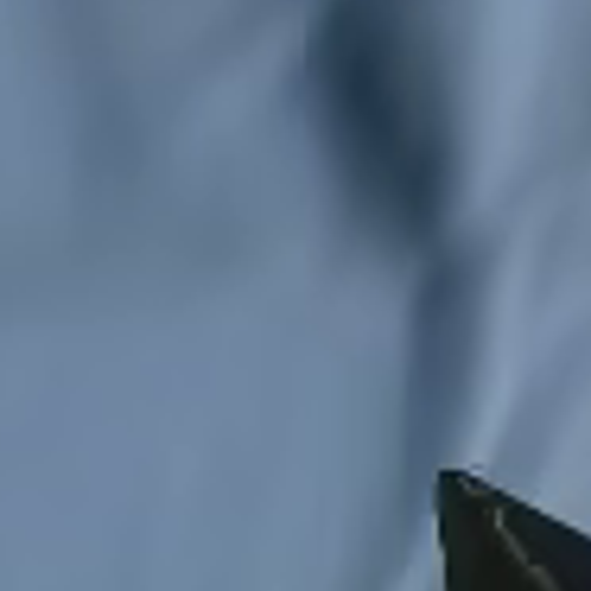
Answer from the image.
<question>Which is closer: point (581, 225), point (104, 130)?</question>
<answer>I'd say point (104, 130).</answer>
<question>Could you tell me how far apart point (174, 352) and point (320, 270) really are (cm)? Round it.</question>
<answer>Just about 4 cm.</answer>
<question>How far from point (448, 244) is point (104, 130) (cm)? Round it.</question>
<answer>roughly 10 cm</answer>
